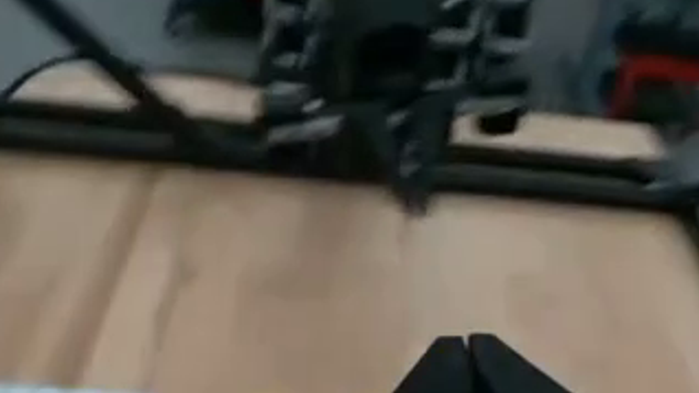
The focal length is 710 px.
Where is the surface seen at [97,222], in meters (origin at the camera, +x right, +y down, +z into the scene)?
(-0.216, 0.024, 0.624)

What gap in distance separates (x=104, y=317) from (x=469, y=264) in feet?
1.003

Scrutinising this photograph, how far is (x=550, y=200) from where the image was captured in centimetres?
70.6

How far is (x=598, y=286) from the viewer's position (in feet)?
2.014

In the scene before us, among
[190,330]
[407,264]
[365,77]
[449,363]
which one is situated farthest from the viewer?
[407,264]

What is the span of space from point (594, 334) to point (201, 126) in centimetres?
41.3

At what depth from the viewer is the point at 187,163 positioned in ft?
2.288

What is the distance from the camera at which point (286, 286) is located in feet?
1.922

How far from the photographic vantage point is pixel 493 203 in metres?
0.697

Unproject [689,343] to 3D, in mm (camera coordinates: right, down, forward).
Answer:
(284, 123, 566)

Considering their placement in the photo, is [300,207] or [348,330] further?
[300,207]

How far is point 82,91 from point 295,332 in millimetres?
378

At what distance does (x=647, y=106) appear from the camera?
8.607ft

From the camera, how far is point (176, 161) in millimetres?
697

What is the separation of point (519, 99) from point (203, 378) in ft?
0.981

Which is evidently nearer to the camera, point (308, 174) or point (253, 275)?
point (253, 275)

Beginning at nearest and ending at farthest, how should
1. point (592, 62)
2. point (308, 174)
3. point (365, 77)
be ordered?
1. point (365, 77)
2. point (308, 174)
3. point (592, 62)

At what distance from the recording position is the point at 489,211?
0.684m

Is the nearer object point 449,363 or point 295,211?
point 449,363

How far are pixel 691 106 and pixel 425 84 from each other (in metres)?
2.507

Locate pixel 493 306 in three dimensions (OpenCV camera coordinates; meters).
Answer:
(0.122, 0.093, 0.585)

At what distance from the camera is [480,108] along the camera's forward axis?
487 mm

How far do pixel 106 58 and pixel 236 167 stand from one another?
5.94 inches
